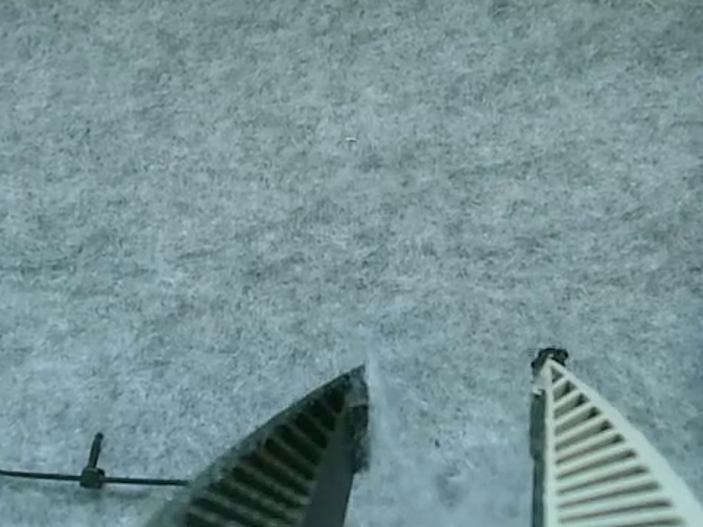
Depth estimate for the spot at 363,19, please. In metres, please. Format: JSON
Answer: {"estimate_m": 0.221}
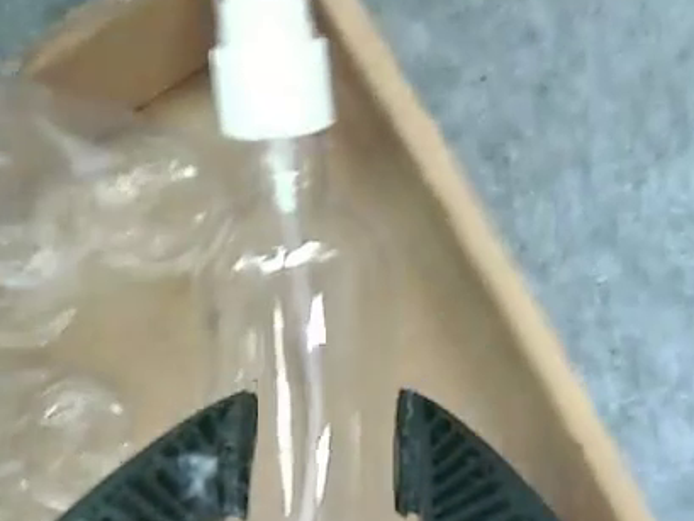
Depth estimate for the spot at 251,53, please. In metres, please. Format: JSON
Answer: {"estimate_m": 0.151}
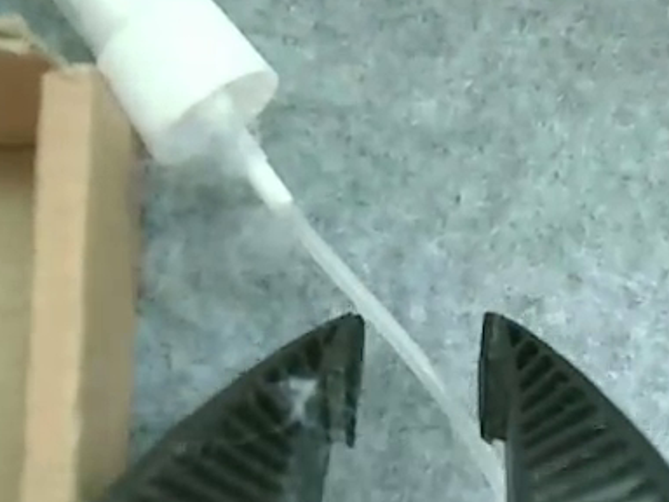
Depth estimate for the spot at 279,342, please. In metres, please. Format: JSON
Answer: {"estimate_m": 0.139}
